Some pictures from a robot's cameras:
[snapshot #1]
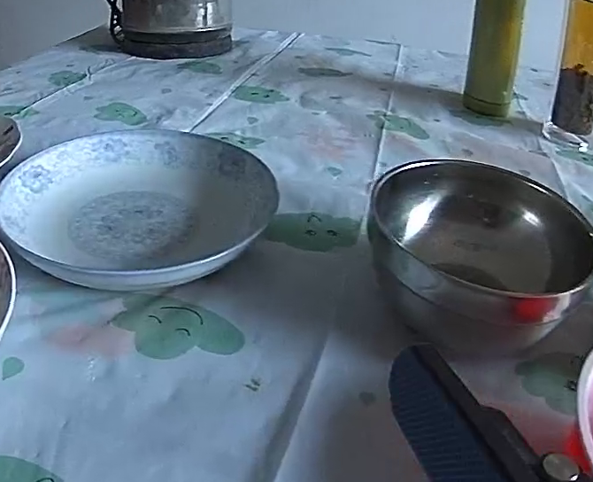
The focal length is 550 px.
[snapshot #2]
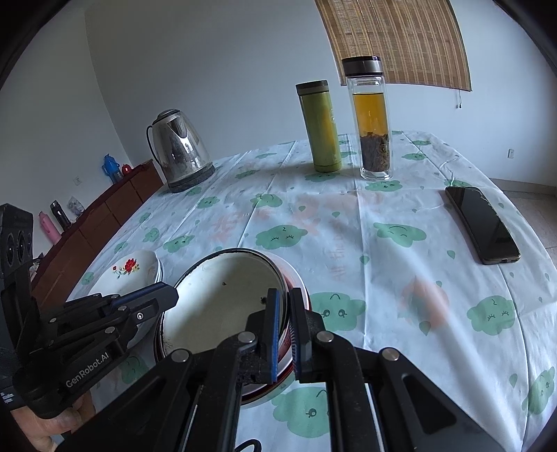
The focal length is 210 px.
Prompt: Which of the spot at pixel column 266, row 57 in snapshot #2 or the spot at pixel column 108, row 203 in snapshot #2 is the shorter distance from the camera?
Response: The spot at pixel column 266, row 57 in snapshot #2.

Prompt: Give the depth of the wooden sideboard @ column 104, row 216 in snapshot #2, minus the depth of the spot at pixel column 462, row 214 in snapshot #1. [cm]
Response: 120.8 cm.

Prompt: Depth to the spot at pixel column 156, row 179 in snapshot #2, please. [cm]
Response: 215.9 cm.

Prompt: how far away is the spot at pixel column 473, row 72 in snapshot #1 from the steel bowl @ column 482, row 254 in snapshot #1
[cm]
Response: 34.4 cm.

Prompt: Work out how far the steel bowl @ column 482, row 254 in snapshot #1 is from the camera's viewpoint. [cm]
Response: 31.1 cm.

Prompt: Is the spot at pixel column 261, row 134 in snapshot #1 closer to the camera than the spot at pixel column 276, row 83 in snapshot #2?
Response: Yes.

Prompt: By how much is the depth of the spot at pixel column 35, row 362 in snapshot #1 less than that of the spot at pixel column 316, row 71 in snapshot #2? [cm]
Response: 98.7 cm.

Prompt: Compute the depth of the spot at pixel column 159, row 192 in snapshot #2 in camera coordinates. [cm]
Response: 66.8 cm.

